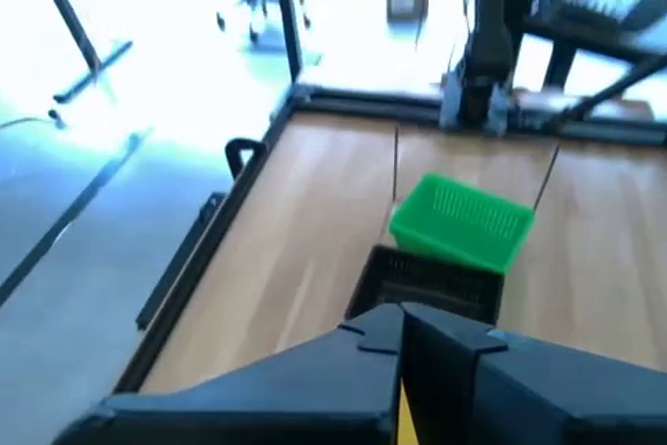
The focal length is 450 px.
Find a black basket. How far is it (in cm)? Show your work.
Location: (401, 277)
Edges: (358, 282), (501, 287)
Span in the image = √((501 − 358)² + (287 − 282)²) = 143 px
Physical span ≈ 16.9 cm
Depth = focal length × physical span ÷ span in the image = 450 × 16.9 ÷ 143 = 53.2 cm
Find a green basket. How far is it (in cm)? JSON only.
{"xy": [459, 226], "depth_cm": 64.9}
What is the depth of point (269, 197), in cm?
71.0
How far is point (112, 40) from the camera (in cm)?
257.1
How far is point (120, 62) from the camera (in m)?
2.431
